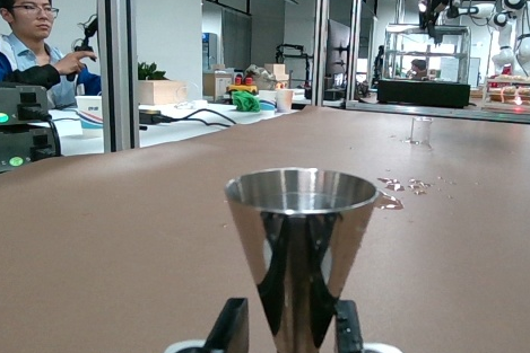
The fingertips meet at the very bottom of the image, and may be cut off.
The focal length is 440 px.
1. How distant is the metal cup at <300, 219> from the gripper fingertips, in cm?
6.9 centimetres.
